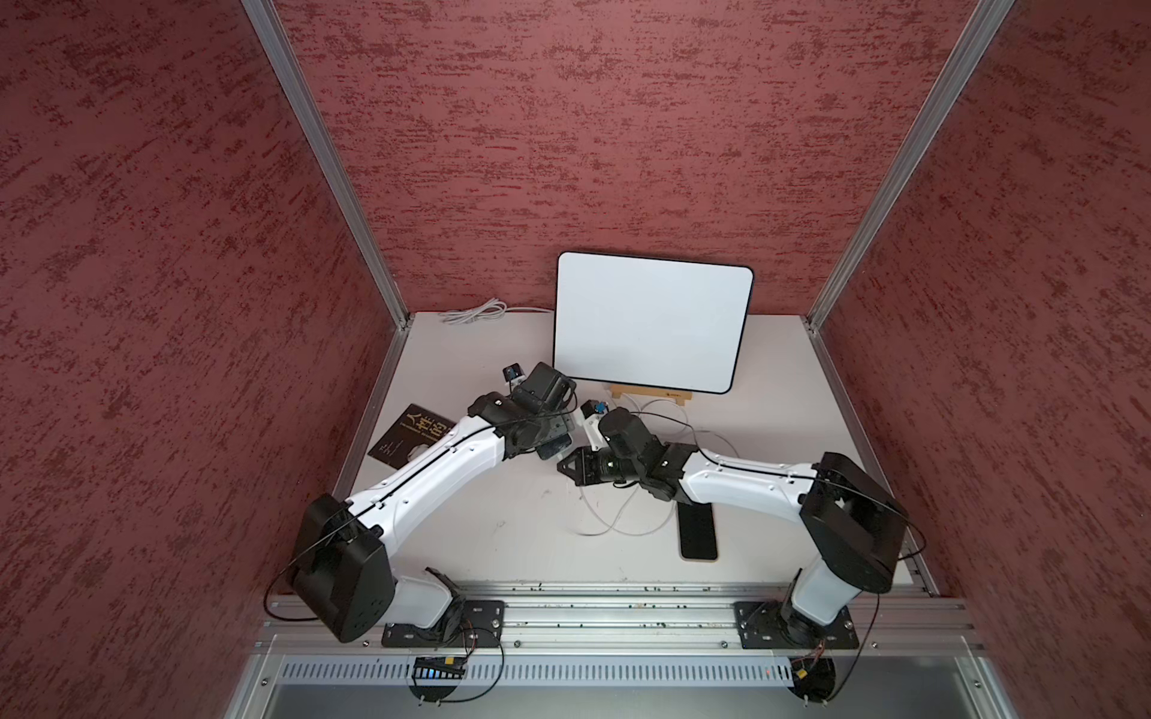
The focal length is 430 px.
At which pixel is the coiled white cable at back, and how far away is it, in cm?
(452, 317), 119.3 cm
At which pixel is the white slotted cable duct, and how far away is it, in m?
(296, 670), 0.710 m
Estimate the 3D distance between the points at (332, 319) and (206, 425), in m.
0.357
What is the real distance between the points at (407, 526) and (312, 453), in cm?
56.3
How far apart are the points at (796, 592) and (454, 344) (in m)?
0.945
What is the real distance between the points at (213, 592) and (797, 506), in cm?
82.7
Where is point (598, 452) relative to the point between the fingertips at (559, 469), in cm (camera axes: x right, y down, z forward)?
7.2, -4.8, -6.9
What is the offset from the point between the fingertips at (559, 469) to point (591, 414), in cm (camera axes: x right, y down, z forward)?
6.0, -11.1, -5.3
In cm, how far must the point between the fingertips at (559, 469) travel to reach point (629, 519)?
18.7
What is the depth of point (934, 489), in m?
0.843
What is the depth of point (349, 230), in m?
1.017
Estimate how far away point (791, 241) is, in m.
1.079
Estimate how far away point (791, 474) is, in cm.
50.9
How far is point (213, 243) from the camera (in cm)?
64.5
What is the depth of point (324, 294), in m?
0.913
